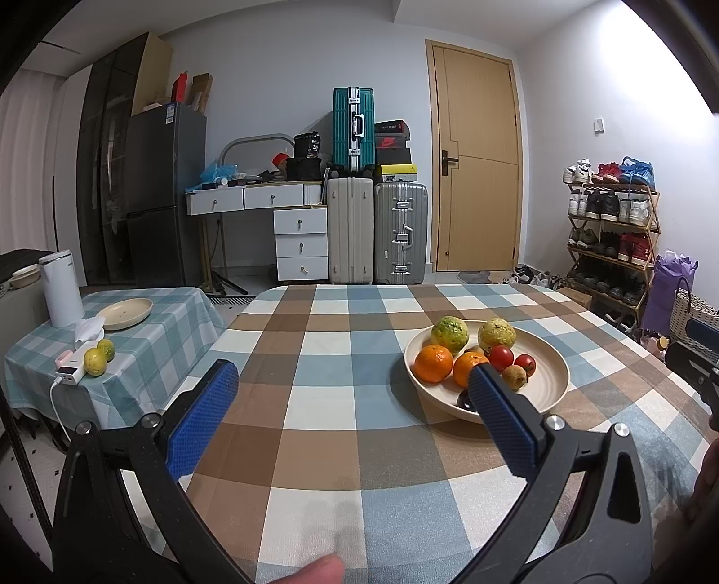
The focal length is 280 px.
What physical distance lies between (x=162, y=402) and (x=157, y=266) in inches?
74.28

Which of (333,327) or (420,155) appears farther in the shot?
(420,155)

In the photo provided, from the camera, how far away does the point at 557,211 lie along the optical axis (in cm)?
210.8

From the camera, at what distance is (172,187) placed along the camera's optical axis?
174.3 cm

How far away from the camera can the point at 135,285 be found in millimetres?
2051

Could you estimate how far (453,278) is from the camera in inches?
99.16

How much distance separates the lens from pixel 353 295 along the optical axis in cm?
61.9

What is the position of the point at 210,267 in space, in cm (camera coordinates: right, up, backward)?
(-127.8, 12.3, -224.8)

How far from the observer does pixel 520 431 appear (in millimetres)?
62

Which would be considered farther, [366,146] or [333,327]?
[366,146]

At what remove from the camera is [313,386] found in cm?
31.4

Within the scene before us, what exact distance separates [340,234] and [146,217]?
66.62 inches

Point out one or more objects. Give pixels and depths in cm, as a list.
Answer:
- small brown fruit [513,376]: 26.9 cm
- cream plate [550,382]: 27.0 cm
- empty dish [124,311]: 67.5 cm
- side table [148,346]: 54.8 cm
- checked table [323,431]: 24.3 cm

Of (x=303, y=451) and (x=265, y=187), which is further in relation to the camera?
(x=265, y=187)

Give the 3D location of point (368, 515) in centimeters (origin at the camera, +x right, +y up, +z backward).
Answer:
(1.2, -17.7, -15.2)

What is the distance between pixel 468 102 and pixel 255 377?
3.059m

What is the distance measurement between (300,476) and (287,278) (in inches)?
74.70

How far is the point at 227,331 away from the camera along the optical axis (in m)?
0.441
